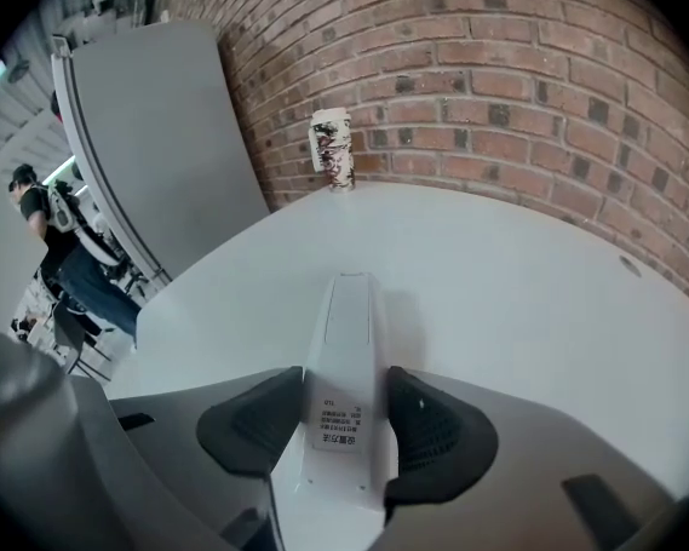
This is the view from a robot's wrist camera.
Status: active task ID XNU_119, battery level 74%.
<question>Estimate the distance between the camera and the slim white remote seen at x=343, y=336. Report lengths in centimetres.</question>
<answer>10.1 cm</answer>
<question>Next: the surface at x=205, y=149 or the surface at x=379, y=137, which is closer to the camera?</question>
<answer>The surface at x=379, y=137</answer>
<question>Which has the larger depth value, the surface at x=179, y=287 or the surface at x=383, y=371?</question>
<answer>The surface at x=179, y=287</answer>
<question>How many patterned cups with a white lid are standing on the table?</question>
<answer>There is one patterned cup with a white lid on the table.</answer>
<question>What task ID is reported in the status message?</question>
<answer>The reported task ID is XNU_119.</answer>
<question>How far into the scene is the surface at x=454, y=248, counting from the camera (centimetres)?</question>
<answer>21.0 cm</answer>
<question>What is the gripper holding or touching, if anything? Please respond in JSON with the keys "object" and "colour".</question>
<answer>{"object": "remote control", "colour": "white"}</answer>
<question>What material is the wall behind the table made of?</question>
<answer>The wall behind the table is made of brick.</answer>
